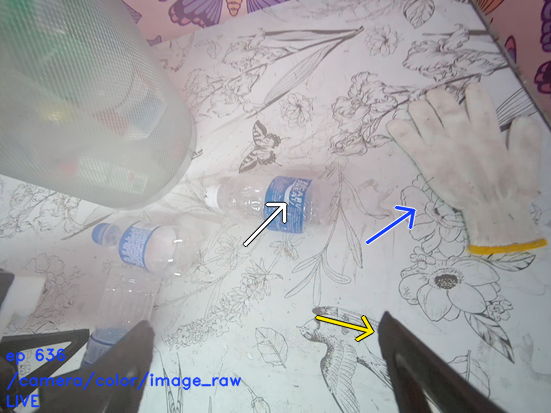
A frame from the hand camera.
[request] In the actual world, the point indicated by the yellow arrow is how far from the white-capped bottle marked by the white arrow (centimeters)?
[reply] 16.4 cm
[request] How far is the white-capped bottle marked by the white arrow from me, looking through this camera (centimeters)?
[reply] 26.3 cm
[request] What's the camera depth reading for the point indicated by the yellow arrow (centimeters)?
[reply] 26.6 cm
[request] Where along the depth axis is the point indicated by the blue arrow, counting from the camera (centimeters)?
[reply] 29.8 cm
